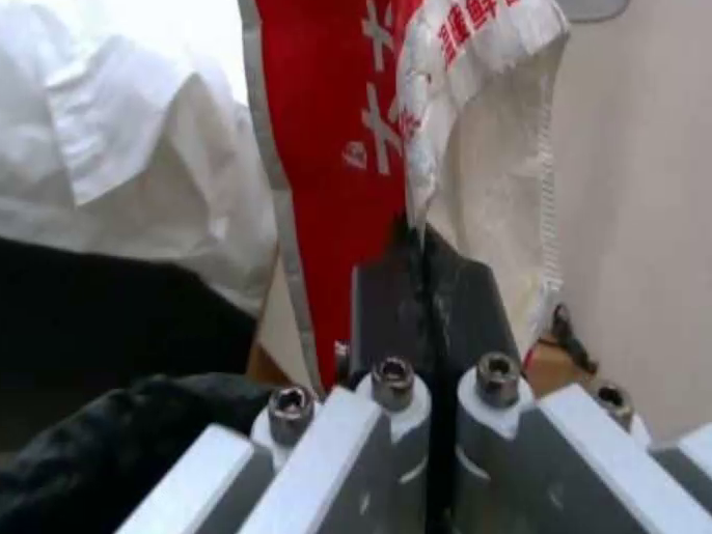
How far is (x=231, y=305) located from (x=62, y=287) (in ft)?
0.837

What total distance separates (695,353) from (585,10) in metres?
0.392

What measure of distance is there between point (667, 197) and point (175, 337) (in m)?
0.783

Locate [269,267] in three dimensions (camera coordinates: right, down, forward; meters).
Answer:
(-0.141, 0.000, 0.832)

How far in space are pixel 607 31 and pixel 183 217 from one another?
0.704 meters

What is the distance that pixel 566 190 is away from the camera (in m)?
0.841

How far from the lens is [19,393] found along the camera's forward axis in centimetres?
80.4

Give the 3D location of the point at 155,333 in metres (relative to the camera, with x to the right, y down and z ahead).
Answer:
(-0.326, 0.081, 0.834)

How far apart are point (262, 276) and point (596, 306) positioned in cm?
53.2

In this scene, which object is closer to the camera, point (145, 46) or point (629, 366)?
point (145, 46)

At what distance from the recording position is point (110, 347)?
0.809m

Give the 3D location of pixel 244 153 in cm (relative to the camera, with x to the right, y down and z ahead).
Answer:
(-16.3, -12.4, 74.2)

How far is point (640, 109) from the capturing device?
2.514 feet

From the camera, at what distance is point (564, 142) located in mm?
854

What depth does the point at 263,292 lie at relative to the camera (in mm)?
839

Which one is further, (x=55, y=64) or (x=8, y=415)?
(x=8, y=415)

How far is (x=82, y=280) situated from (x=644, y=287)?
0.817 meters

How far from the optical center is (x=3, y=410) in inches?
31.85

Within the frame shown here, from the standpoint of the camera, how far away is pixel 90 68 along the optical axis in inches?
22.83

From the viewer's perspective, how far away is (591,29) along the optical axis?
0.841m

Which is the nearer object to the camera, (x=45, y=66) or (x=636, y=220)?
(x=45, y=66)
